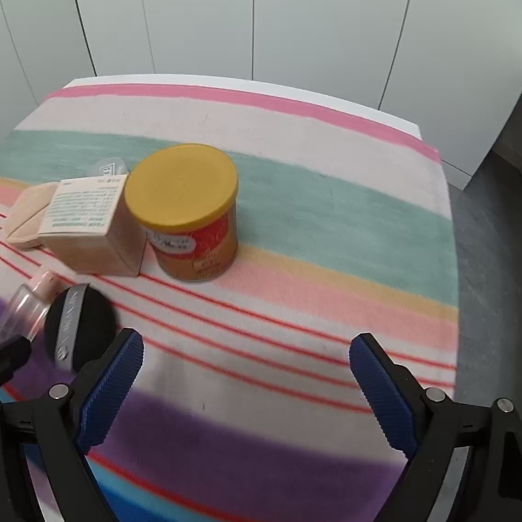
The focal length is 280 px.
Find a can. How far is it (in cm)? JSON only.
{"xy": [187, 210], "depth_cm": 12.5}
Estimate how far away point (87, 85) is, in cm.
33.7
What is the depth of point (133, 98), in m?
0.30
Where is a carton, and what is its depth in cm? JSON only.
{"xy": [91, 224], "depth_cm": 13.4}
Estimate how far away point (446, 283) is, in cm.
17.1
